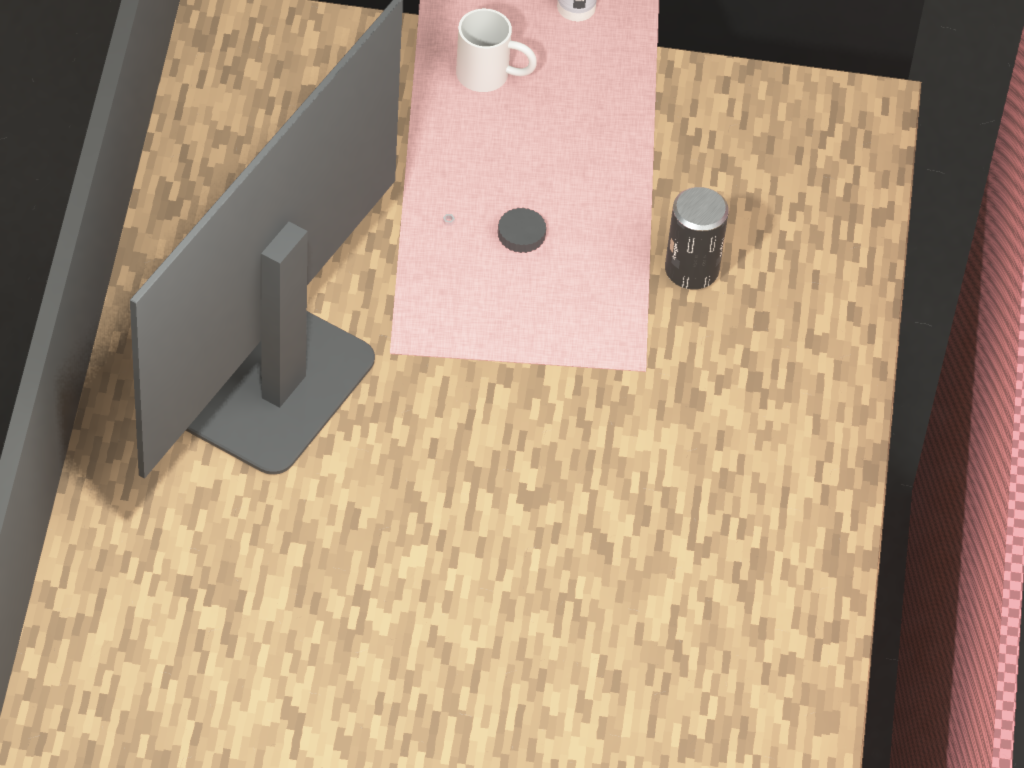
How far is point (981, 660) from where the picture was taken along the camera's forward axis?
13.278 feet

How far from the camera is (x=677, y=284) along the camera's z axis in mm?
4467

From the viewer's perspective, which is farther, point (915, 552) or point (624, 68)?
point (915, 552)

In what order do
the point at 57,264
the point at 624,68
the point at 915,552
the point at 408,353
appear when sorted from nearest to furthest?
the point at 57,264, the point at 408,353, the point at 624,68, the point at 915,552

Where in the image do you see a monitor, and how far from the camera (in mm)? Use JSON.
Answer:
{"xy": [253, 273], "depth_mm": 4125}

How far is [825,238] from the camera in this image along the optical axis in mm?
4529

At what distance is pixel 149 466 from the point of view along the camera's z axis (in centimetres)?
411.8

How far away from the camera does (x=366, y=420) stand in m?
4.33

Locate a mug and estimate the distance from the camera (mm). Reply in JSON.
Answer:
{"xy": [487, 51], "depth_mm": 4578}

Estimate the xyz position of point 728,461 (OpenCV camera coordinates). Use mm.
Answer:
(251, 90, 4323)

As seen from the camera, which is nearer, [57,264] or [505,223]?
[57,264]

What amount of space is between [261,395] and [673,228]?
0.53 meters

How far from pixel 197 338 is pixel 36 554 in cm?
32.0

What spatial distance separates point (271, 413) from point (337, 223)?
0.768 ft

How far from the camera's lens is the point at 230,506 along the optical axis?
4250 millimetres

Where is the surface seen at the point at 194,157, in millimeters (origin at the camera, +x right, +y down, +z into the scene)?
(-388, -277, 4554)

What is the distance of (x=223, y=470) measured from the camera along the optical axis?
14.038ft

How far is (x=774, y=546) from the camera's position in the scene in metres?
4.25

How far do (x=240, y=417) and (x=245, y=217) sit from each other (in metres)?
0.36
